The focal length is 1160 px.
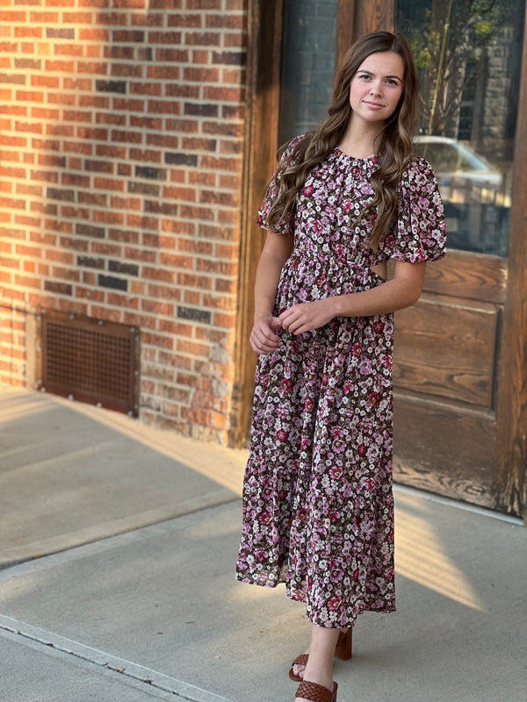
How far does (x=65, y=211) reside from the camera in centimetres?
612

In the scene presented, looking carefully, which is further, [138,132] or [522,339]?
[138,132]

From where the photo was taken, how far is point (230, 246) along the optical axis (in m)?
5.44

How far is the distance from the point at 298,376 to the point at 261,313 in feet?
0.67

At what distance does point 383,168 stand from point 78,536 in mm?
2048

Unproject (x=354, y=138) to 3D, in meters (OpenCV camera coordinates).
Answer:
(0.25, -0.59, 3.20)

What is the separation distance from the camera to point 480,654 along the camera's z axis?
11.5ft

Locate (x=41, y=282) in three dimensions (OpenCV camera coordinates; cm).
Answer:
(-121, -38, 630)

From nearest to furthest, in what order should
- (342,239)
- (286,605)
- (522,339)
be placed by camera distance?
1. (342,239)
2. (286,605)
3. (522,339)

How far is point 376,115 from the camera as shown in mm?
3107

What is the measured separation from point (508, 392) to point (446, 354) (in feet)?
1.12

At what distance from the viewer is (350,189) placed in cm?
314

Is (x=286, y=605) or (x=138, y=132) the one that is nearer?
(x=286, y=605)

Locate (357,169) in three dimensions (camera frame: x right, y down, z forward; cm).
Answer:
(26, -49, 315)

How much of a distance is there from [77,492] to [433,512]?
1494mm

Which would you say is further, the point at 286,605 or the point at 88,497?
the point at 88,497

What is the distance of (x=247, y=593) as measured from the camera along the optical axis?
3.93 m

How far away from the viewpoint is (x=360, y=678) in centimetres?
336

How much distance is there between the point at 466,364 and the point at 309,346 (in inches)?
70.2

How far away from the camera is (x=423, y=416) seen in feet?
16.4

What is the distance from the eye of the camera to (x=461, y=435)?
4.88 meters

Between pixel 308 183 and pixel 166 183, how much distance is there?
255 cm

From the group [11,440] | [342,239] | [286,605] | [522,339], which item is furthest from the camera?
[11,440]
